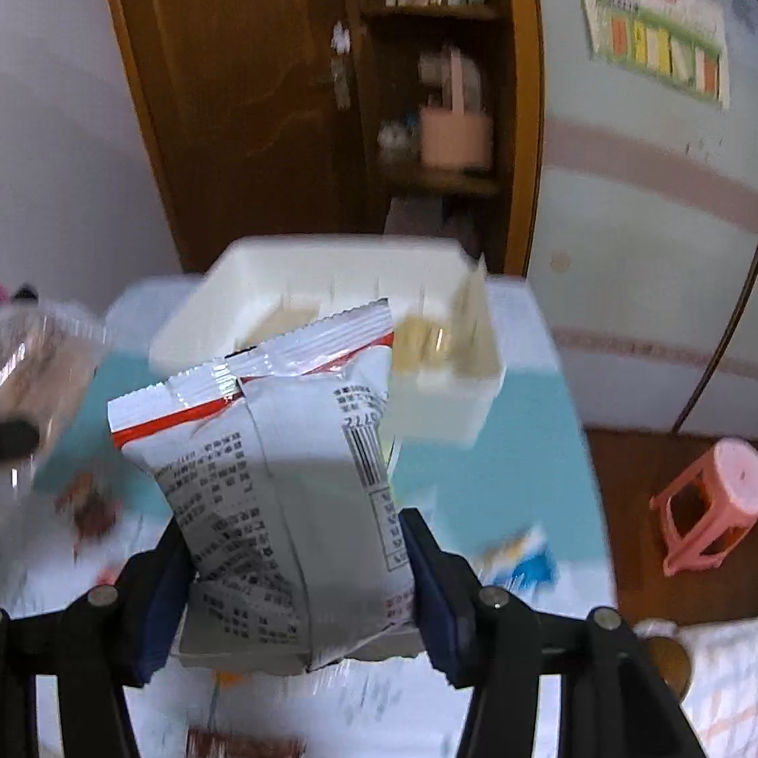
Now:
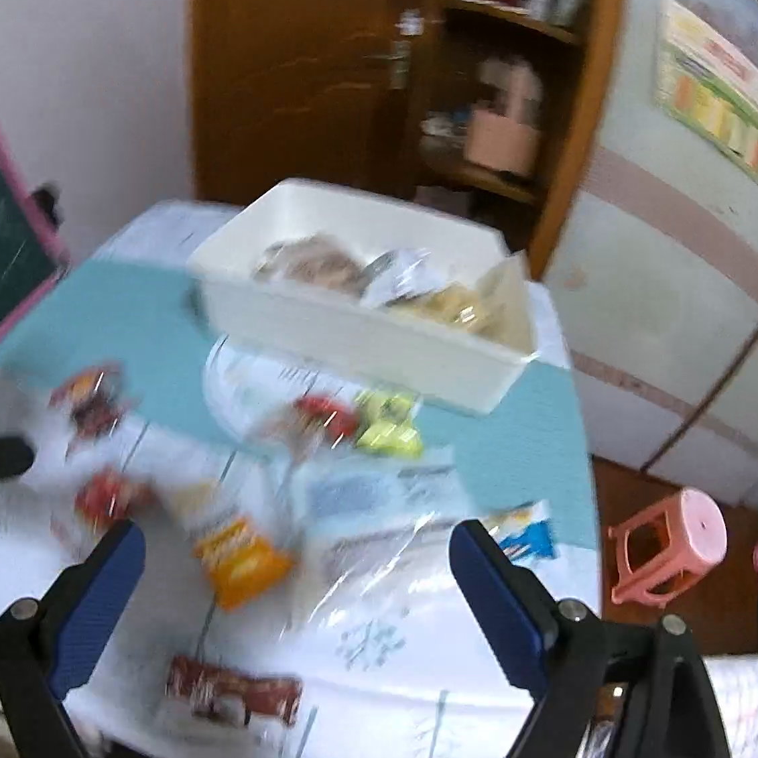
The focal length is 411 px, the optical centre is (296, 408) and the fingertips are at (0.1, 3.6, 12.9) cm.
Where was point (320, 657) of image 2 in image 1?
[321, 715]
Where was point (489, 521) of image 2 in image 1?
[478, 557]
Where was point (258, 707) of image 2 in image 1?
out of view
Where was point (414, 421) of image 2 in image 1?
[395, 469]
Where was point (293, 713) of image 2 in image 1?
out of view
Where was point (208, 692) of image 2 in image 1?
[221, 756]
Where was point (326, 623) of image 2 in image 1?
[323, 684]
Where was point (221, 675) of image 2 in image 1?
[231, 741]
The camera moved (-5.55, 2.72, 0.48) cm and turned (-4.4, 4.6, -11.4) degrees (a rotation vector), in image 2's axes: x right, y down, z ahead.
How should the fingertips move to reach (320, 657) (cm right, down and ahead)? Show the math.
In image 1: (321, 715)
Lens distortion: too large to triangulate
Depth ≈ 22.5 cm
Right of the camera ≈ 1.5 cm
Down from the camera ≈ 15.7 cm
From the fingertips = (right, down, depth) - fingertips = (1.5, 15.7, 22.5) - (0.1, 3.6, 12.9) = (1.4, 12.1, 9.6) cm
Between the fingers? no
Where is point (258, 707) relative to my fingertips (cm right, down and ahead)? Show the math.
In image 1: out of view, so can't triangulate
Depth ≈ 19.0 cm
Right of the camera ≈ -2.2 cm
Down from the camera ≈ 17.2 cm
From the fingertips = (right, down, depth) - fingertips = (-2.2, 17.2, 19.0) - (0.1, 3.6, 12.9) = (-2.3, 13.6, 6.1) cm
Between the fingers? no
